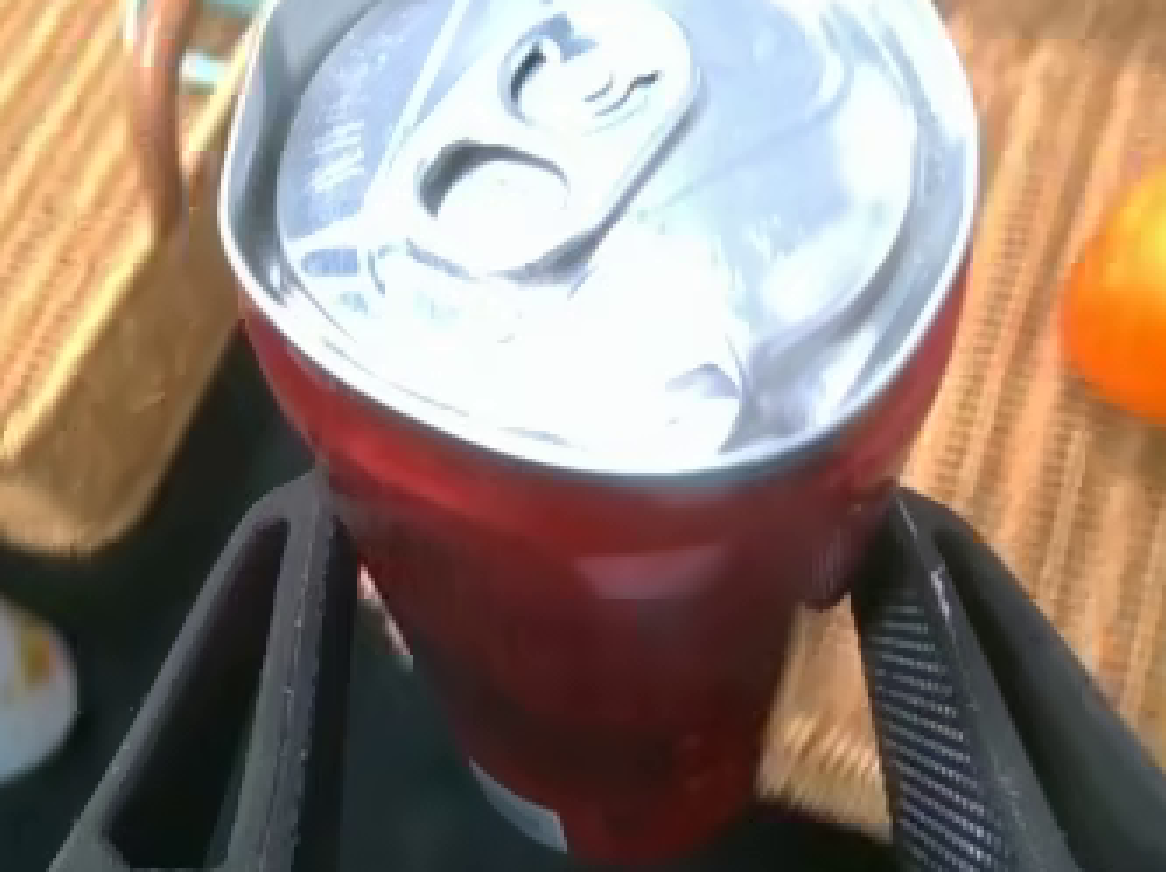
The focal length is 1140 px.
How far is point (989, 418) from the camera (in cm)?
34.9
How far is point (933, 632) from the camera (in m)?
0.12
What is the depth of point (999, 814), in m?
0.10
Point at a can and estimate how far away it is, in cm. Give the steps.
Location: (600, 173)
Edge pixels: (274, 393), (933, 393)
Apparent size = 933 − 274 = 659 px
Real size ≈ 5.9 cm
Depth = focal length × real size / apparent size = 1140 × 5.9 / 659 = 10.2 cm
